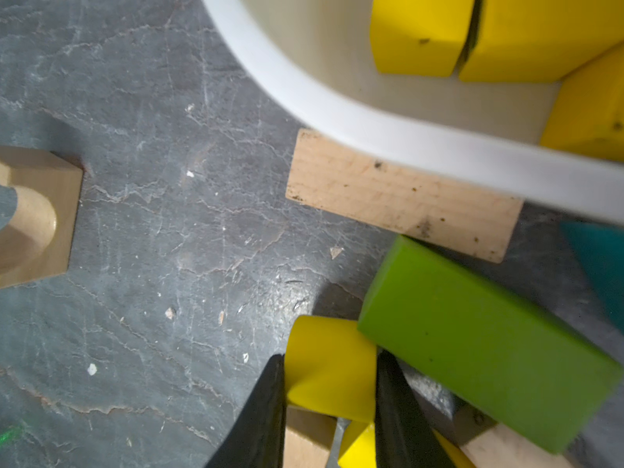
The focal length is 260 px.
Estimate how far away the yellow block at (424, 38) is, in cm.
6.5
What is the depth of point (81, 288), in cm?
15.1
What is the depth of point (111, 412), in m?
0.16
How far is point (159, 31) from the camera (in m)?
0.12
